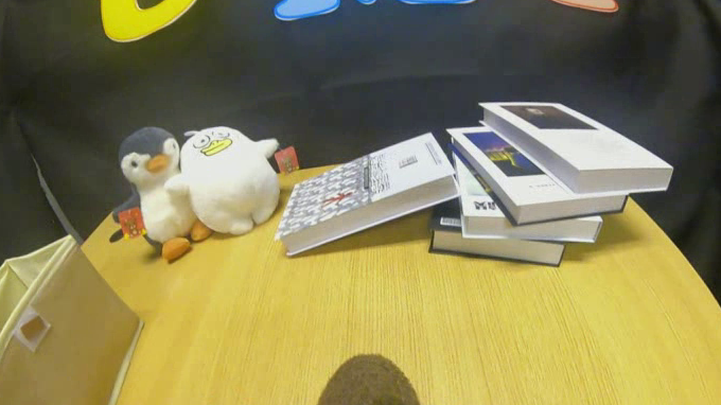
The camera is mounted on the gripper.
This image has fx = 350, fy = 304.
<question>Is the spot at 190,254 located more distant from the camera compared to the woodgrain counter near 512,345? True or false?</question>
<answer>true</answer>
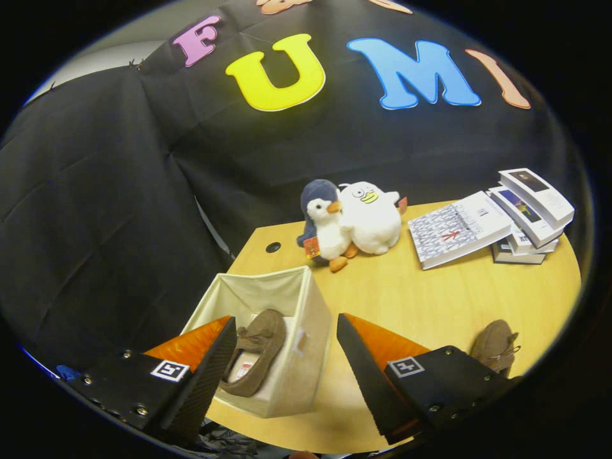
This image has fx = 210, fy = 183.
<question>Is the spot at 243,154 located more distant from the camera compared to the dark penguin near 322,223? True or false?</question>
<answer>true</answer>
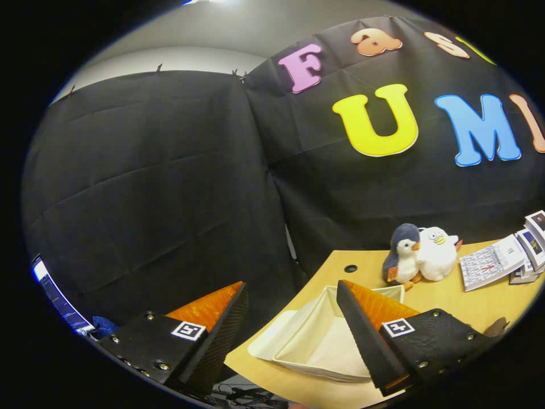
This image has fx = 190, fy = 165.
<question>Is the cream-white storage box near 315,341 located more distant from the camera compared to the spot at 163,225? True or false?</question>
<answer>false</answer>
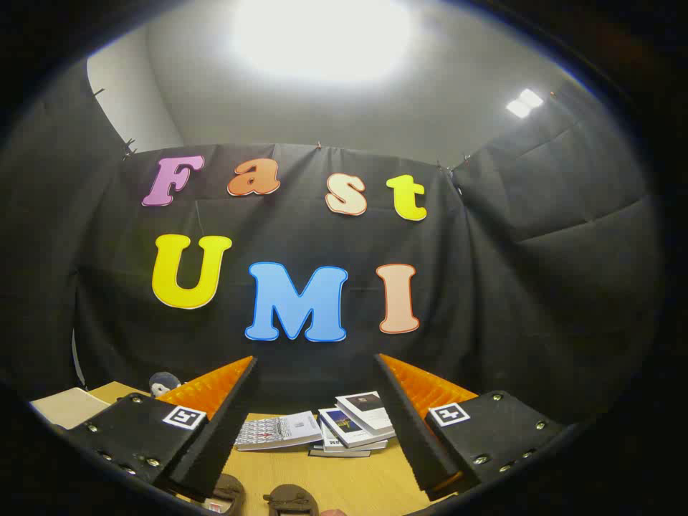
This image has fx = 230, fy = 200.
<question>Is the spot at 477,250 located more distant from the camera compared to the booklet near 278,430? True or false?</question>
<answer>true</answer>
